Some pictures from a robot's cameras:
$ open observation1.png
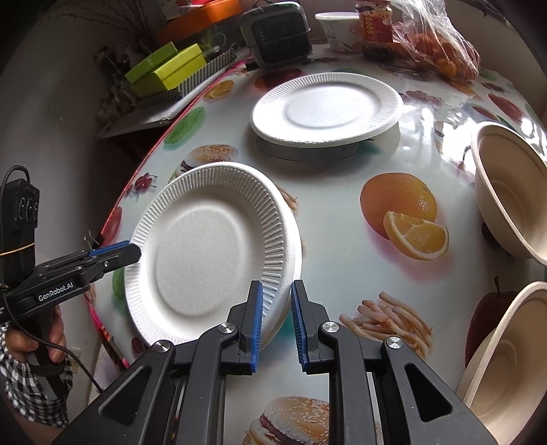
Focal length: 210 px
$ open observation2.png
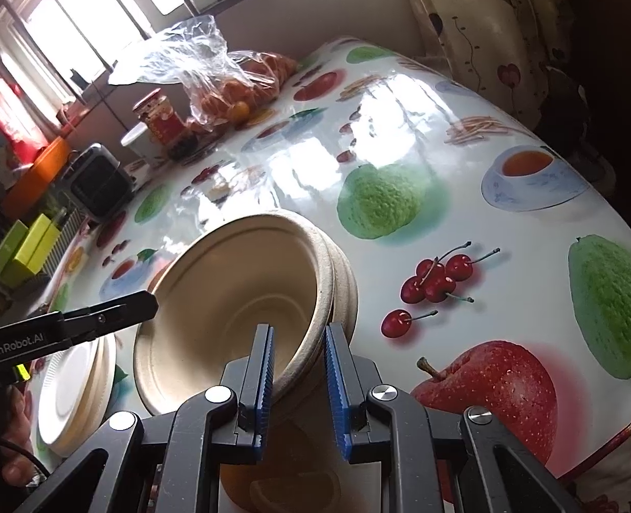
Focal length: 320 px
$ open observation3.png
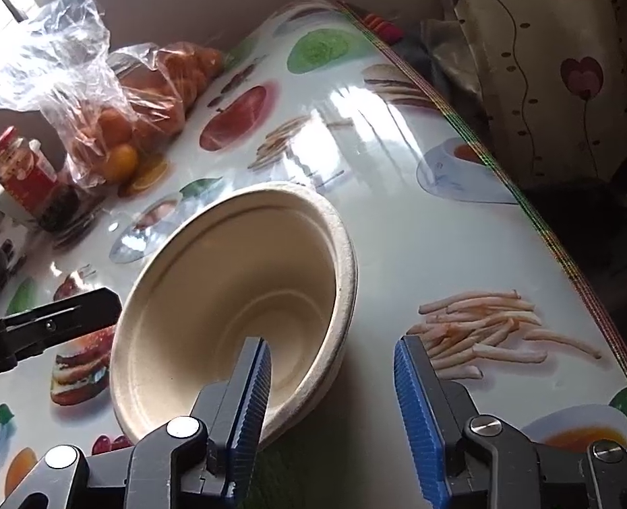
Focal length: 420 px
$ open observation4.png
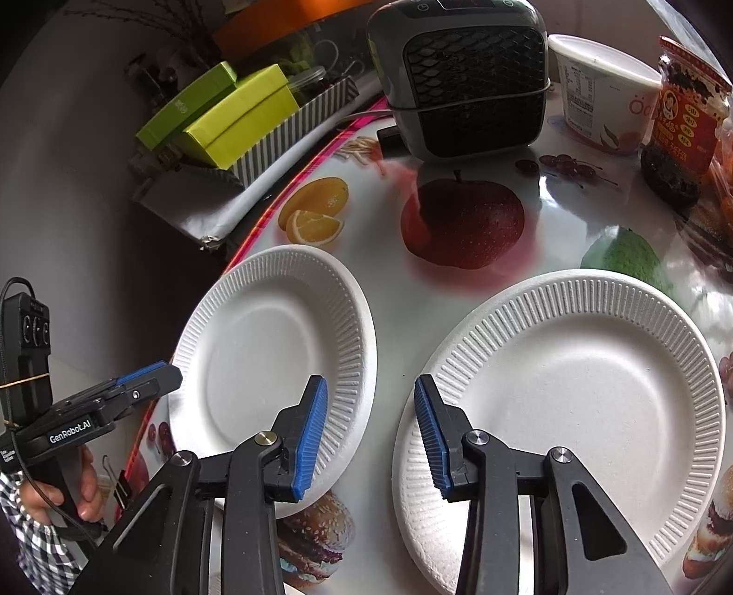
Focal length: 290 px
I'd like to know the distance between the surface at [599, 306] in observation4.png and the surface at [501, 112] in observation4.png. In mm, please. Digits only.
136
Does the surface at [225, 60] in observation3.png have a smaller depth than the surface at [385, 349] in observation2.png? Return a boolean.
False
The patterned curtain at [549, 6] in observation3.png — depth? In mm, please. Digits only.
268
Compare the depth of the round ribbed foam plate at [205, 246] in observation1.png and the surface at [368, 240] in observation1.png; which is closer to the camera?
surface at [368, 240] in observation1.png
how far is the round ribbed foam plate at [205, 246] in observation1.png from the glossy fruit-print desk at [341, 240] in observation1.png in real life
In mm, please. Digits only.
108
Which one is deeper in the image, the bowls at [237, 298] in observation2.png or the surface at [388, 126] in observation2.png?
surface at [388, 126] in observation2.png
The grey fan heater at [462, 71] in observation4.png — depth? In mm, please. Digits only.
124
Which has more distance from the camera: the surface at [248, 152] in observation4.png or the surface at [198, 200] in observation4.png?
surface at [198, 200] in observation4.png
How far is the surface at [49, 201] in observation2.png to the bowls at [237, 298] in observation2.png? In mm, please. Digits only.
830
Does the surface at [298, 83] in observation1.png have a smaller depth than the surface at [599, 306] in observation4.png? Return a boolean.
False
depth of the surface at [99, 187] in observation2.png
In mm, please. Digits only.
488
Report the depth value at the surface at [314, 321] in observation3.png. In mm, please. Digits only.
195
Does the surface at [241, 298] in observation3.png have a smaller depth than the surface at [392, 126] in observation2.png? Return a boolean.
True
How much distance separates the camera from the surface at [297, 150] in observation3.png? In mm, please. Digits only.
284
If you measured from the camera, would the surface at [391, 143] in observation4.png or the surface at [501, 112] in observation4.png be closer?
surface at [501, 112] in observation4.png
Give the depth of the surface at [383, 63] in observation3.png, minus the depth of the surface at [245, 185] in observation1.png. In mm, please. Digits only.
150
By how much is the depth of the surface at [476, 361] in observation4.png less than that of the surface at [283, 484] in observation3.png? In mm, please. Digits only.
37
